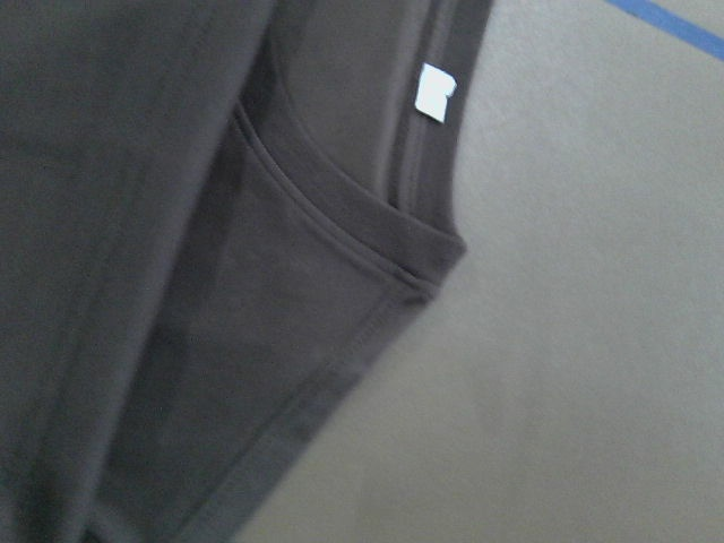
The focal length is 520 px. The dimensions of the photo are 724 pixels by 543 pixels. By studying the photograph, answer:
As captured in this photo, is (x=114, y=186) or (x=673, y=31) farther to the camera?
(x=673, y=31)

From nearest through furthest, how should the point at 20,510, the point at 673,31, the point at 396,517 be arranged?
the point at 20,510 → the point at 396,517 → the point at 673,31

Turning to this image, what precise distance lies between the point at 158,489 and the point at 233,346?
1.92 inches

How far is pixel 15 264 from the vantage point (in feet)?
0.530

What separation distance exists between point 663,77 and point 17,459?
0.280 meters

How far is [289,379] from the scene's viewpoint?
175 millimetres

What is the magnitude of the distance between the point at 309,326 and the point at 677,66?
195 millimetres

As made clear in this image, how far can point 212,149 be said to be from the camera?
0.179 meters

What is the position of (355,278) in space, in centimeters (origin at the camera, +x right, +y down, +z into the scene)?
(-0.3, 0.3, 18.4)

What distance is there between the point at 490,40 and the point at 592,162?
64 mm

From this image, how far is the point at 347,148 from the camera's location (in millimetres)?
188

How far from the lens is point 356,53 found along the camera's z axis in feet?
0.636

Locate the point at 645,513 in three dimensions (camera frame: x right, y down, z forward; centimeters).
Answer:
(10.7, 9.3, 19.9)

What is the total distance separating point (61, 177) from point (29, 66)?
0.039 meters

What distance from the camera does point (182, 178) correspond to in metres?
0.175

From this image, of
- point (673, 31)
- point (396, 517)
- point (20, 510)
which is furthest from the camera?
point (673, 31)

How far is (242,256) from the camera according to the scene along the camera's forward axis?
0.177 metres

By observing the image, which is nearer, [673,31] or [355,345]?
[355,345]

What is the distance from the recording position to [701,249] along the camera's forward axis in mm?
218

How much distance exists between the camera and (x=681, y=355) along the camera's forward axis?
8.29 inches

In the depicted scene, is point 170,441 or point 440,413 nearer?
point 170,441

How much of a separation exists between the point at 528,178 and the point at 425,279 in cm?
6.0

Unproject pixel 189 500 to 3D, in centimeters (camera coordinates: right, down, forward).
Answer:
(-5.5, 7.3, 16.4)
